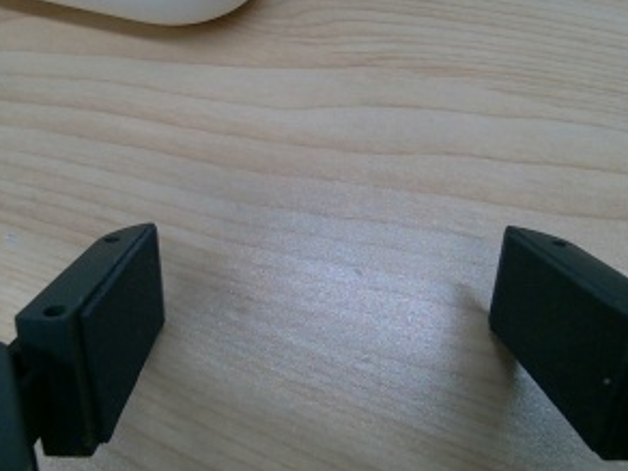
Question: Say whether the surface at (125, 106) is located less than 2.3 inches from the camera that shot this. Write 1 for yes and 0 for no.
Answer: 0

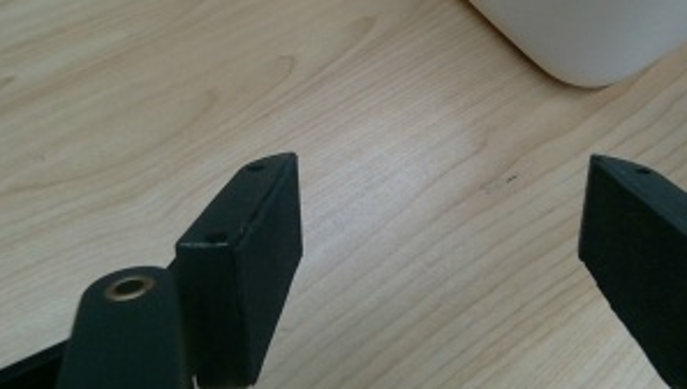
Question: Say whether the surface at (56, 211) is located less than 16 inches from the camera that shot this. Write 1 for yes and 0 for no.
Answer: 1

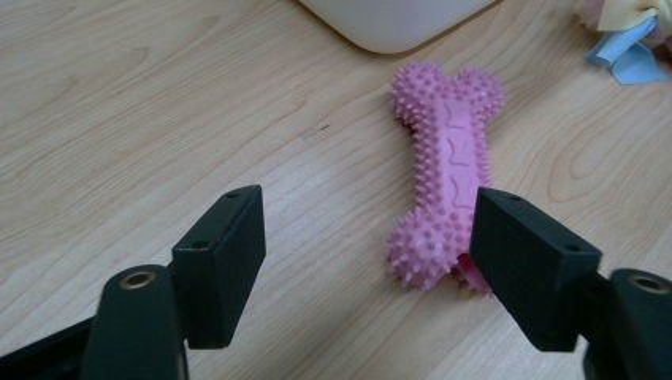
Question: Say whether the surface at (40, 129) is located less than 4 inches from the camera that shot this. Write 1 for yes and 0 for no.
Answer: 0

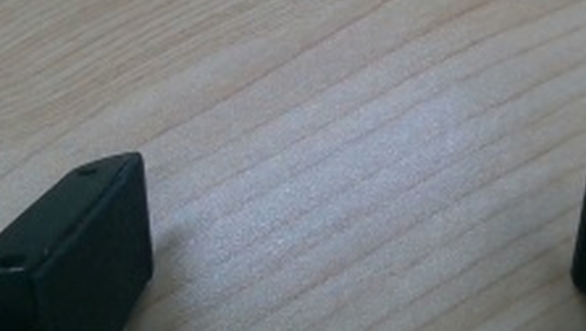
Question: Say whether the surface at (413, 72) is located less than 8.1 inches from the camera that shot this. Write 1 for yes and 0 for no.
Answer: 1

